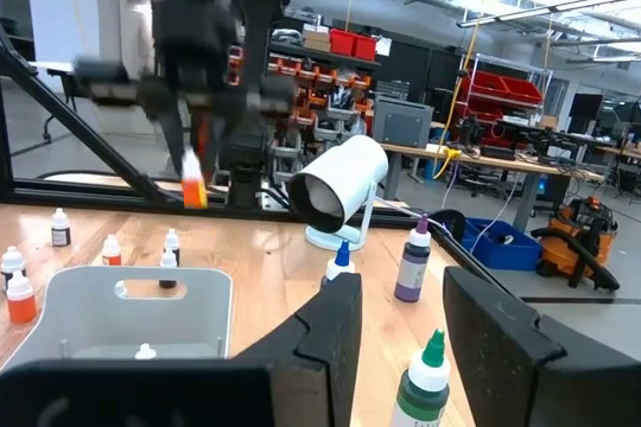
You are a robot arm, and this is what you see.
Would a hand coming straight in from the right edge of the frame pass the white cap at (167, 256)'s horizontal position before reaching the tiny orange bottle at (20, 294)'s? yes
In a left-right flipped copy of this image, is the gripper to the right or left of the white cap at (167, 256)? left
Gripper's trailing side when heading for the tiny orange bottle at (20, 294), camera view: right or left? right
